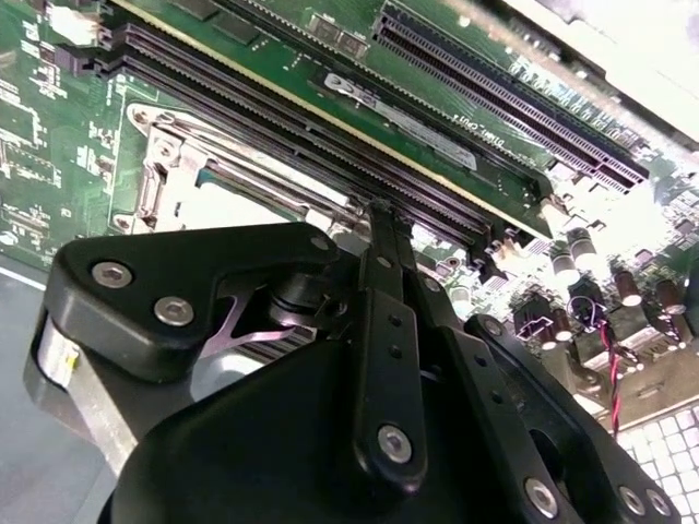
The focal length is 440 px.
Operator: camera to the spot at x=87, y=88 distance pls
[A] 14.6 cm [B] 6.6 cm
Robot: A
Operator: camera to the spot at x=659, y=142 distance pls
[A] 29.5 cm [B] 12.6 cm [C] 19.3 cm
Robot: B
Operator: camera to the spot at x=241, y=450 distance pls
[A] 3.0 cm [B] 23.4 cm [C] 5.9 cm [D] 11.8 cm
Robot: C
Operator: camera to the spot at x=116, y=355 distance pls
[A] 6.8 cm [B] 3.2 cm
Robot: A
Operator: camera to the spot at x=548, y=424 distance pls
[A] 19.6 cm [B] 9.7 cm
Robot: B
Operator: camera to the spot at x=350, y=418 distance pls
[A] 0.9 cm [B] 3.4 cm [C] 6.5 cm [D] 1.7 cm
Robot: C
